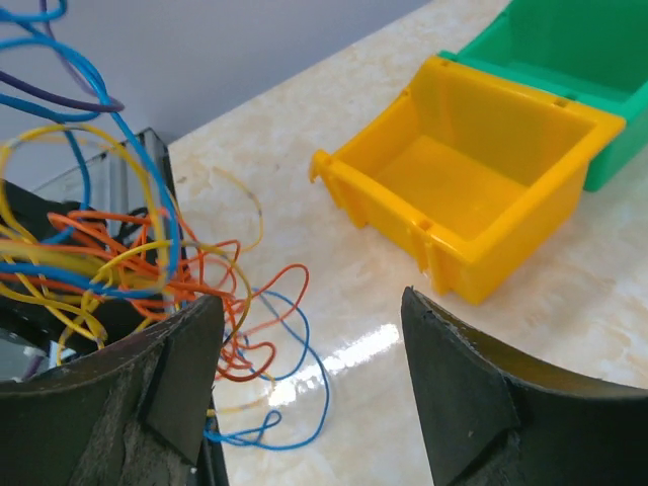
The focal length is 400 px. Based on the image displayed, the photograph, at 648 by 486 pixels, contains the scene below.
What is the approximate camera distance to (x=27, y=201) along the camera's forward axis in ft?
0.775

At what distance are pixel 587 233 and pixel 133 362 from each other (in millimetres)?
286

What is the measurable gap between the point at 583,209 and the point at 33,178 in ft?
2.072

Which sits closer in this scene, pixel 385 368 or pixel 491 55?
pixel 385 368

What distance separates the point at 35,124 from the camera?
19.17 inches

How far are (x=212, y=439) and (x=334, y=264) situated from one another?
15.3 centimetres

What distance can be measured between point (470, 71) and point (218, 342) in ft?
0.803

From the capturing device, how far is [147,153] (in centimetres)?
50.1

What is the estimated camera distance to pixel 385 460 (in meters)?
0.228

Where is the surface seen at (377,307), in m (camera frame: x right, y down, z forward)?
(0.038, 0.044, 0.284)

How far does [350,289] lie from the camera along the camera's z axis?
0.300 meters

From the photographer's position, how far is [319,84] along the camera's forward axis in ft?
1.539

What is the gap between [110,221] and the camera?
41.9 cm

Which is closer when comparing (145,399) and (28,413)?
(28,413)

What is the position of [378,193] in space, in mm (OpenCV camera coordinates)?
(33, -32, 240)

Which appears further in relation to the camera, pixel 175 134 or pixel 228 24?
pixel 175 134

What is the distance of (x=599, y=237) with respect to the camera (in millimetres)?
260
